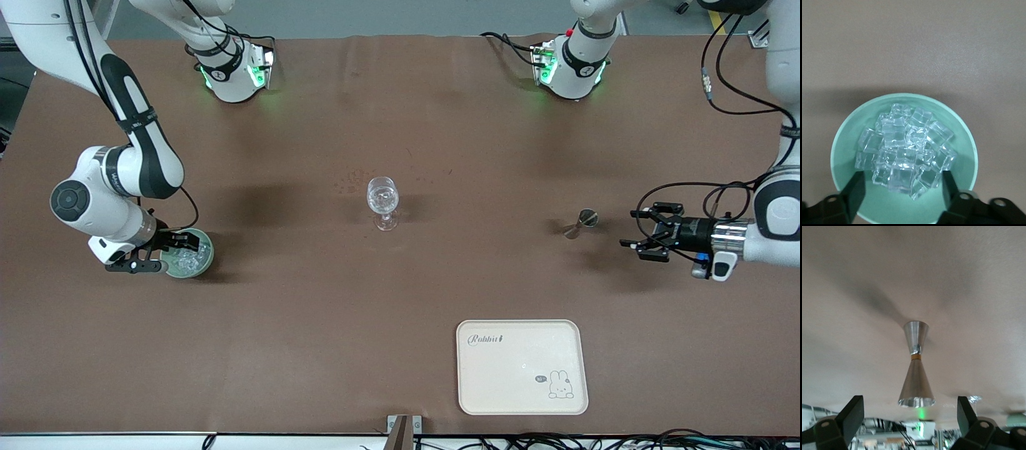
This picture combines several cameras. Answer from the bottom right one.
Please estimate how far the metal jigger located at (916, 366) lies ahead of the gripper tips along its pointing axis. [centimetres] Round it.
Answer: Approximately 8 centimetres
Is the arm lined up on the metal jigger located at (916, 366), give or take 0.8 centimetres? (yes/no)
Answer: No
